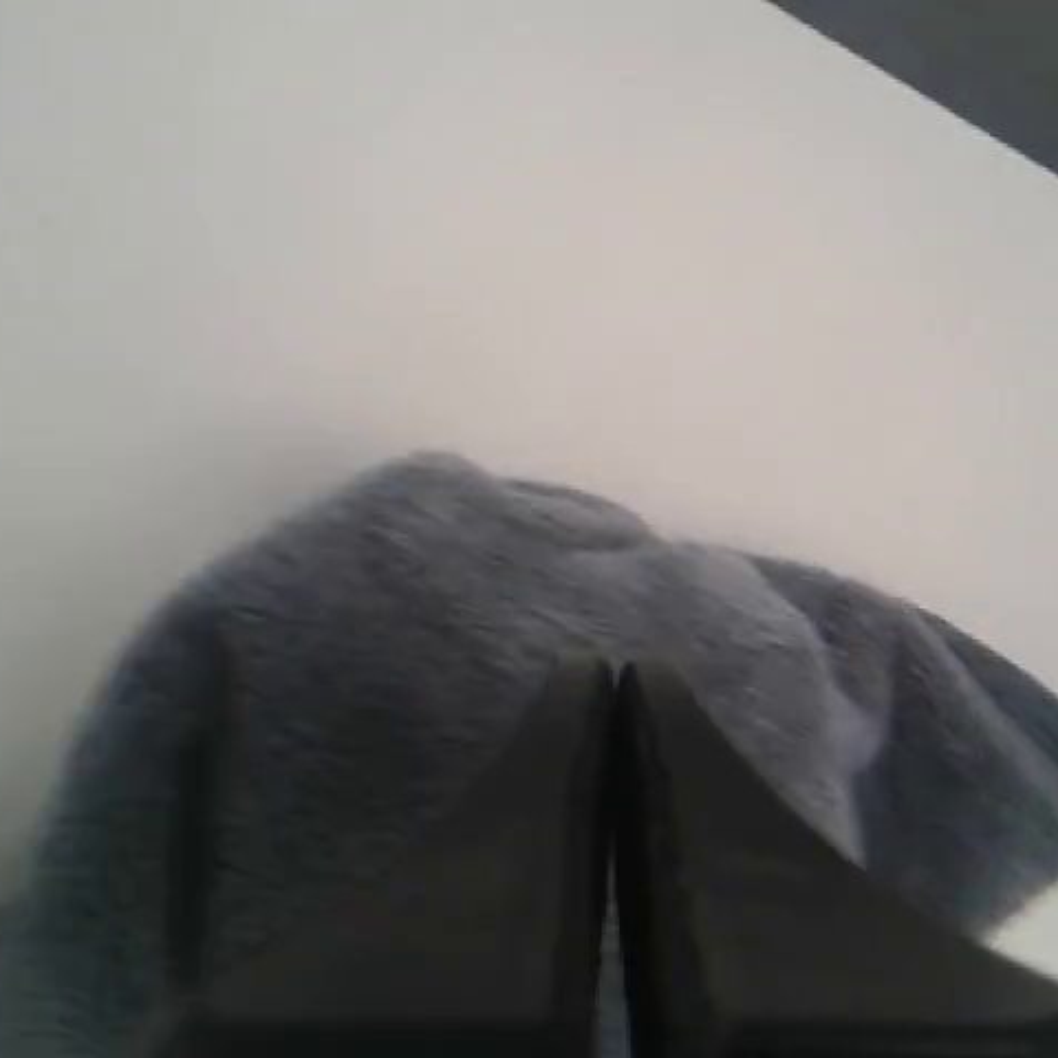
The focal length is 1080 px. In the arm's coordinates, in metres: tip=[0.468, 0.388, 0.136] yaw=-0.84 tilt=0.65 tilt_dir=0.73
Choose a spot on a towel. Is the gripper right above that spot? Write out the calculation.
Towel: pixel (369, 649)
Going straight down, the gripper lands at: (589, 803)
Offset right in the picture ≈ -0.038 m
Offset up in the picture ≈ 0.023 m
Picture right, in the arm's axes = (cos(yaw), sin(yaw)) = (cos(-0.84), sin(-0.84)) = (0.667, -0.745)
Picture up, in the arm's axes = (-sin(yaw), cos(yaw)) = (0.745, 0.667)
Move = offset right × picture right + offset up × picture up = -0.038 × (0.667, -0.745) + 0.023 × (0.745, 0.667) = (-0.008, 0.044) m
Target = tip + move = (0.468, 0.388) + (-0.008, 0.044) = (0.460, 0.432) m
Length of the move = √((-0.008)² + 0.044²) = 0.045 m
Lined up (within 0.02 m)? 0.045 ≥ 0.02, so no
